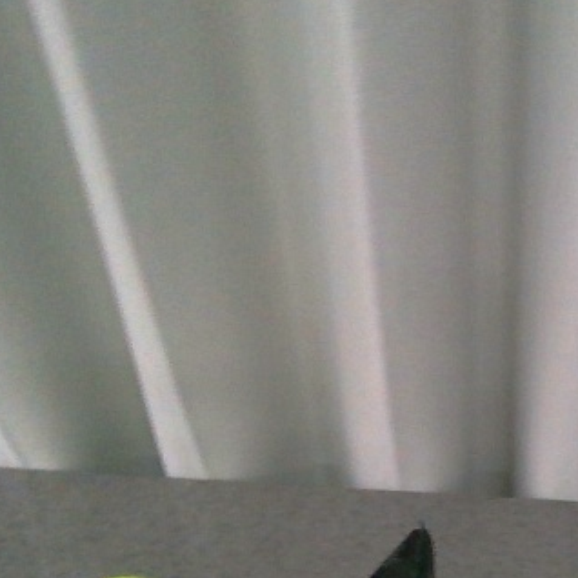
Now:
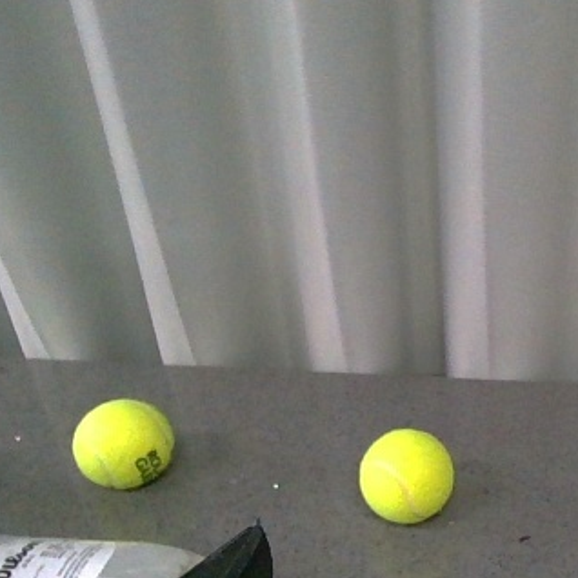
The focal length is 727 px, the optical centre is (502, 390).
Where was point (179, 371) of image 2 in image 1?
[187, 489]
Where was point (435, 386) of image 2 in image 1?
[514, 513]
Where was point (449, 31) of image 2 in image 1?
[562, 72]
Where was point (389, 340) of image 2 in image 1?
[453, 450]
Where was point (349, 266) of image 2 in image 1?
[409, 368]
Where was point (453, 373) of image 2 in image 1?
[532, 490]
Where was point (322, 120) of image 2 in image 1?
[382, 189]
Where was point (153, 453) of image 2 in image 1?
out of view
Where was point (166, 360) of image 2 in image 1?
[170, 472]
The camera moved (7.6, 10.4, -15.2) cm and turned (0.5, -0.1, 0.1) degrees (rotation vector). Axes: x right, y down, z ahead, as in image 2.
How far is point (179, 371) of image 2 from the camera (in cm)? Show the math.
In image 1: (187, 489)
Lens distortion: small
Without the rotation = (187, 489) rotated by (-0.5, 0.1, -0.1) degrees = (188, 496)
Parallax in y = 496 − 371 = 125 px
Pixels from centre = 496 − 390 = 106 px
Depth = (focal length × move down − pixels from centre × move ahead) / parallax = (727 × 10.4 − 106 × (-15.2)) / 125 = (7560.8 − (-1611.2)) / 125 = 9172 / 125 = 73.4 cm
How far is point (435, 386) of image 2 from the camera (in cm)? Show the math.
In image 1: (514, 513)
Lens distortion: small
Without the rotation = (514, 513) rotated by (-0.5, 0.1, -0.1) degrees = (516, 520)
Parallax in y = 520 − 386 = 134 px
Pixels from centre = 520 − 390 = 130 px
Depth = (focal length × move down − pixels from centre × move ahead) / parallax = (727 × 10.4 − 130 × (-15.2)) / 134 = (7560.8 − (-1976)) / 134 = 9536.8 / 134 = 71.2 cm
